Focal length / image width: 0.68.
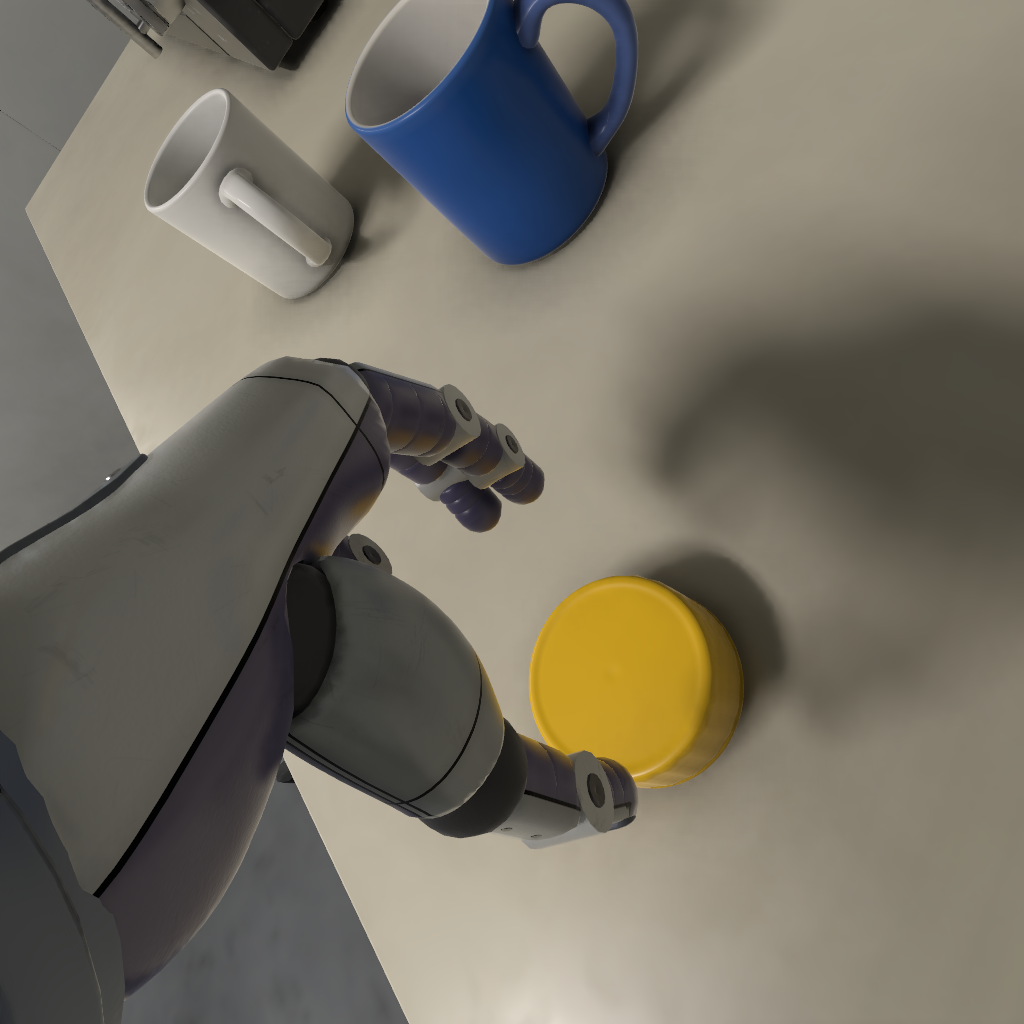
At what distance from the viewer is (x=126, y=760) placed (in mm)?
68

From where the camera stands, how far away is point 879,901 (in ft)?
0.61

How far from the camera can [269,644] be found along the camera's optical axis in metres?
0.09

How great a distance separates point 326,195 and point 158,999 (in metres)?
1.64

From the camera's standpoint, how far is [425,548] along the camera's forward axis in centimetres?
32.3

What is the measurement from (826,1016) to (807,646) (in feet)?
0.31

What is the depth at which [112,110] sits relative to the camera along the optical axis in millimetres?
896

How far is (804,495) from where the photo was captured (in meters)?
0.23

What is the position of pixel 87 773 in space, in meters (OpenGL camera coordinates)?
(-0.039, -0.024, -0.065)

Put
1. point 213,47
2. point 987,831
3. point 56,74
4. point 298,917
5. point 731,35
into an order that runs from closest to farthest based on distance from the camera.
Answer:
1. point 987,831
2. point 731,35
3. point 213,47
4. point 298,917
5. point 56,74

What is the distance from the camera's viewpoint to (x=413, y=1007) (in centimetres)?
25.1

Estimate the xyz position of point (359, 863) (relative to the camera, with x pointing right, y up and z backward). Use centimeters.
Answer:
(-6.1, -14.1, -28.6)

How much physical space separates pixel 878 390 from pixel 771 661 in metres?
0.09

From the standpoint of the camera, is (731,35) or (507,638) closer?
(507,638)

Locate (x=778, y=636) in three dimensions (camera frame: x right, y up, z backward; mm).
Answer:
(83, -39, -221)

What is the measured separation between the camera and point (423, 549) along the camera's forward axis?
0.32 meters

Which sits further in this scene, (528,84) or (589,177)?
(589,177)

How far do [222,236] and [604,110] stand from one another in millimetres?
228

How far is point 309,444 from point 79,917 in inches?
2.69

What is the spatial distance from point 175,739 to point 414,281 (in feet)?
1.18

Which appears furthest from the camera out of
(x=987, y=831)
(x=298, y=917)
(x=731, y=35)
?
(x=298, y=917)

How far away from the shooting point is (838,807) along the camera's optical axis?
19.7 centimetres
